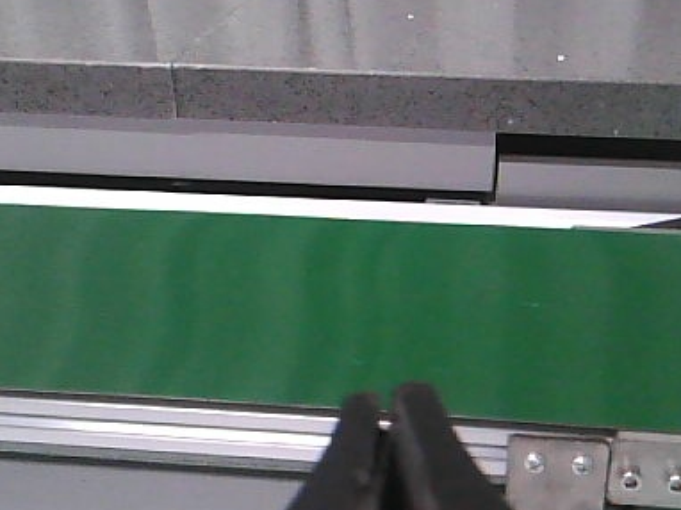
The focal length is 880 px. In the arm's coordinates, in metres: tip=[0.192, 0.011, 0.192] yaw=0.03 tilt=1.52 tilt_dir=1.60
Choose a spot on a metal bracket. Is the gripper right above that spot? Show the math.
Metal bracket: pixel (557, 477)
Going straight down, the gripper lands: below the picture
Gap right in the picture ≈ 0.059 m
Gap up in the picture ≈ 0.147 m
Picture right, in the arm's axes = (cos(yaw), sin(yaw)) = (cos(0.03), sin(0.03)) = (1.000, 0.030)
Picture up, in the arm's axes = (-sin(yaw), cos(yaw)) = (-0.030, 1.000)
Move = gap right * picture right + gap up * picture up = 0.059 * (1.000, 0.030) + 0.147 * (-0.030, 1.000) = (0.055, 0.149) m
Target = tip + move = (0.192, 0.011) + (0.055, 0.149) = (0.247, 0.160) m
Distance to move = sqrt(0.055^2 + 0.149^2) = 0.159 m
Lined up (within 0.02 m)? 0.159 >= 0.02, so no
